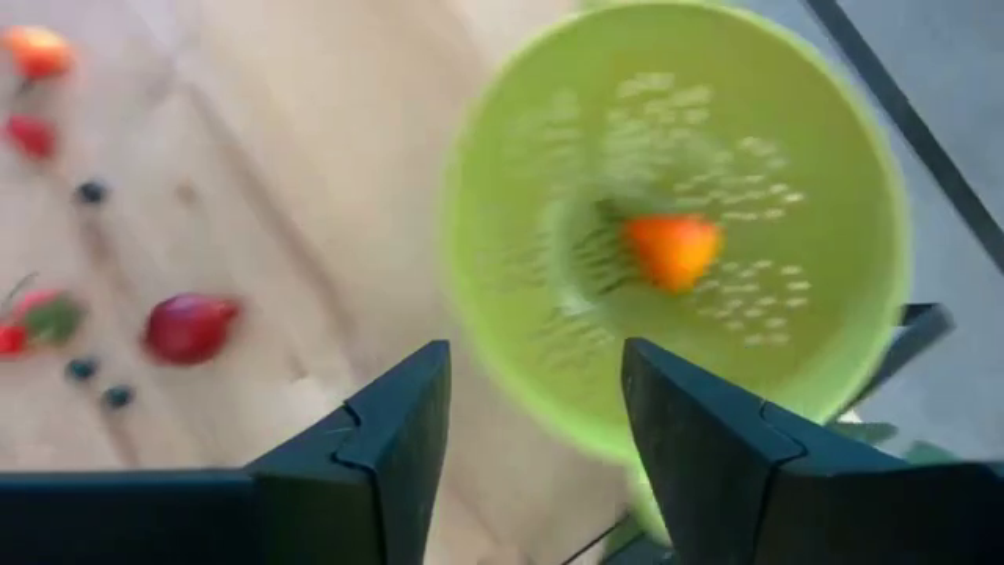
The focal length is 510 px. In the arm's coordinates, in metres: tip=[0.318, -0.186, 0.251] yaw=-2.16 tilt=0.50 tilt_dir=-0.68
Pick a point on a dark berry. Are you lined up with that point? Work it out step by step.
Dark berry: at (120, 394)
Spot straight below the gripper: (522, 365)
Offset right in the image: about -0.253 m
Offset up in the image: about -0.022 m
Image right, in the arm's axes = (cos(yaw), sin(yaw)) = (cos(-2.16), sin(-2.16)) = (-0.556, -0.831)
Image up, in the arm's axes = (-sin(yaw), cos(yaw)) = (0.831, -0.556)
Move = offset right * image right + offset up * image up = -0.253 * (-0.556, -0.831) + (-0.022) * (0.831, -0.556) = (0.122, 0.222) m
Goal = tip + move = (0.318, -0.186) + (0.122, 0.222) = (0.440, 0.036) m
Distance to move = sqrt(0.122^2 + 0.222^2) = 0.253 m
Lined up (within 0.02 m)? 0.253 >= 0.02, so no
